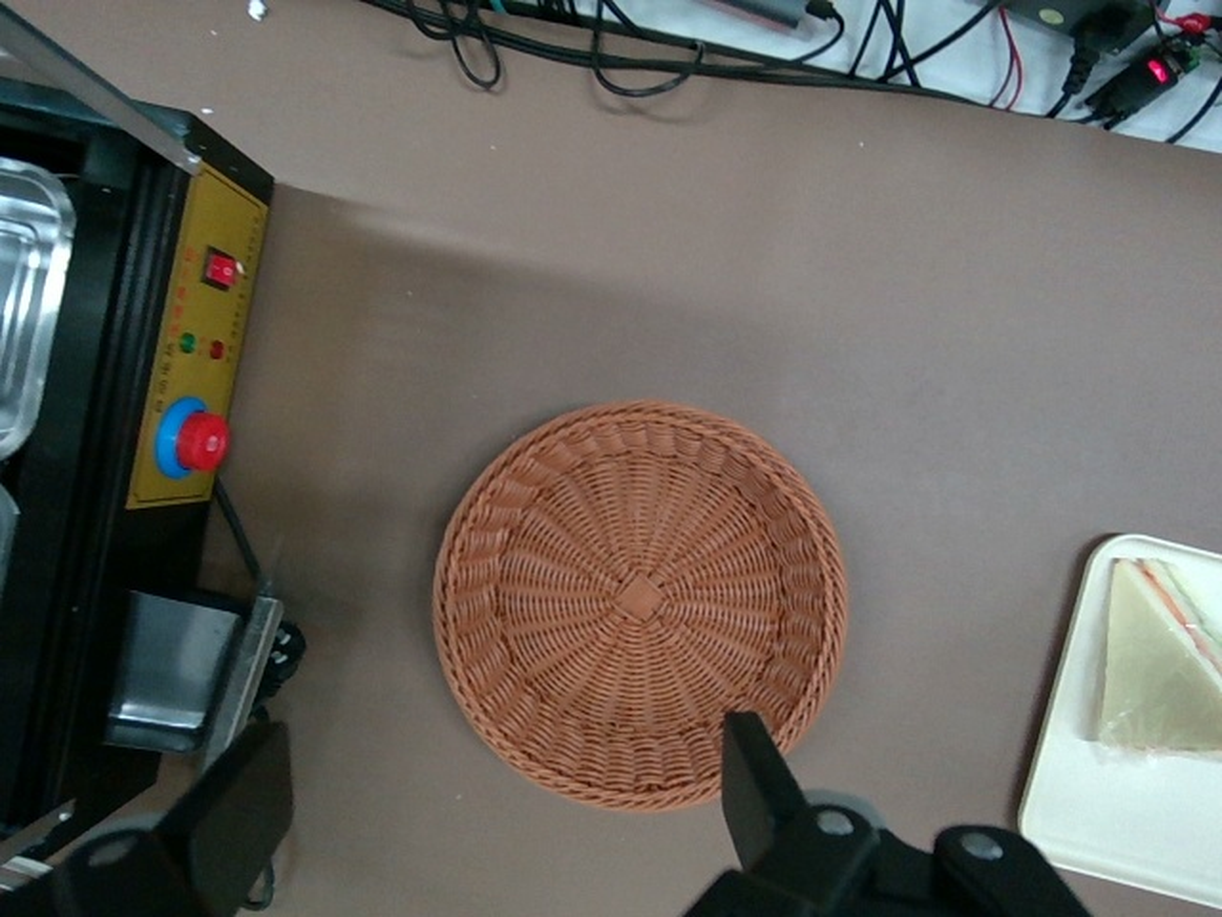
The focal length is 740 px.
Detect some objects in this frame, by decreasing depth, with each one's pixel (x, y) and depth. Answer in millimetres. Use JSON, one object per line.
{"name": "white rectangular tray", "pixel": [1140, 818], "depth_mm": 574}
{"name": "wrapped sandwich", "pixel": [1163, 644], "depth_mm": 571}
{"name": "round wicker basket", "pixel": [623, 579], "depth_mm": 569}
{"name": "black machine", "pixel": [1163, 67], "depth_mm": 533}
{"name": "silver metal tray", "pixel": [174, 660], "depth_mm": 517}
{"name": "black machine", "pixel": [111, 482], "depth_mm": 451}
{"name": "silver metal tray", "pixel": [37, 213], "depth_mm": 413}

